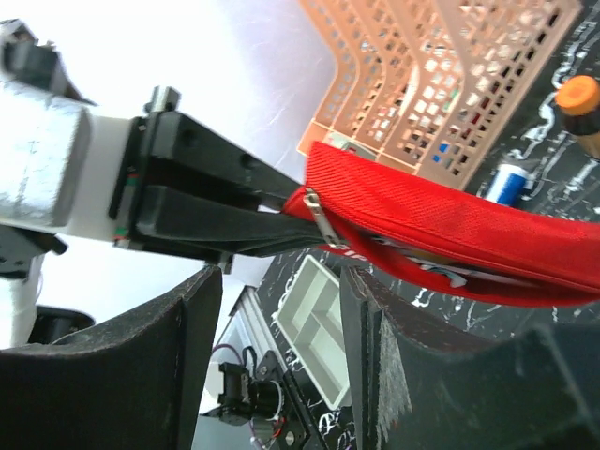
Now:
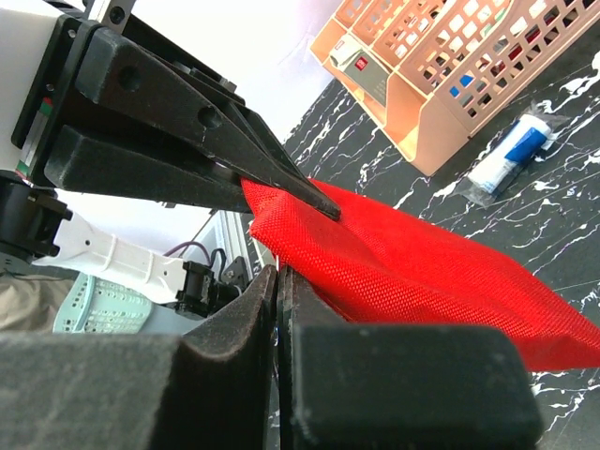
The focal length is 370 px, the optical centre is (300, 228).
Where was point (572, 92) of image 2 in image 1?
[533, 139]
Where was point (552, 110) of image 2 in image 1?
[523, 156]
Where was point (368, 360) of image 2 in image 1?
on the gripper
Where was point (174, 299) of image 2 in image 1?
[217, 404]
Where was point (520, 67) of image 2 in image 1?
[484, 129]
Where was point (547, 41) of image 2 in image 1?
[499, 105]
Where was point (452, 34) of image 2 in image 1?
[419, 114]
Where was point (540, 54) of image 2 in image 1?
[497, 116]
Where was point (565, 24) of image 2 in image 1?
[508, 91]
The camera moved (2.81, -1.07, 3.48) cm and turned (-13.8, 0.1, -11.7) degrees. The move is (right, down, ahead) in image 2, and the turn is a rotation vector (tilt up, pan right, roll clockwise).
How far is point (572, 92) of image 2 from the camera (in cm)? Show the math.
Match in image 1: (533, 139)
Lens distortion: small
Without the rotation = (533, 139) rotated by (13.8, -0.1, 11.7) degrees = (573, 93)
Disparity in x = 573 - 572 = 1 px, too small to triangulate
Depth by eye ≈ 36.1 cm
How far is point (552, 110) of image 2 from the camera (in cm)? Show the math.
Match in image 1: (523, 156)
Lens distortion: small
Without the rotation = (523, 156) rotated by (13.8, -0.1, 11.7) degrees = (556, 110)
Disparity in x = 556 - 552 = 4 px, too small to triangulate
Depth by eye ≈ 37.0 cm
